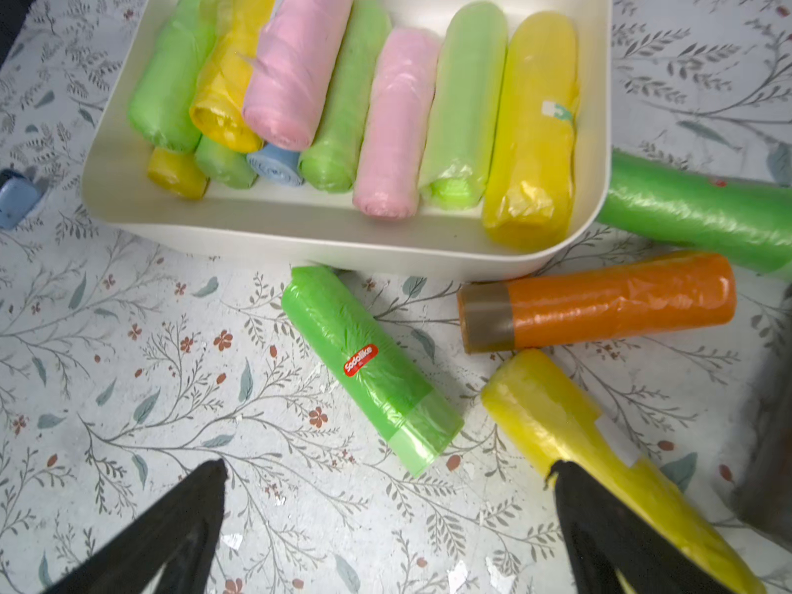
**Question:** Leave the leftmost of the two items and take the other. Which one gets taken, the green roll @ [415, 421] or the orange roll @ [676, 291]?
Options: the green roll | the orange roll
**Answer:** the orange roll

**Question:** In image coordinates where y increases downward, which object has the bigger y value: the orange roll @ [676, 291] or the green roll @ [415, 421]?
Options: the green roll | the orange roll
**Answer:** the green roll

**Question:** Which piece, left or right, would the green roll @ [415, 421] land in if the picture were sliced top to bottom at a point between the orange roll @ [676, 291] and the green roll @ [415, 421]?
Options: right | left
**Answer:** left

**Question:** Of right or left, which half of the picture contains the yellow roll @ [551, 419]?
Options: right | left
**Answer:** right

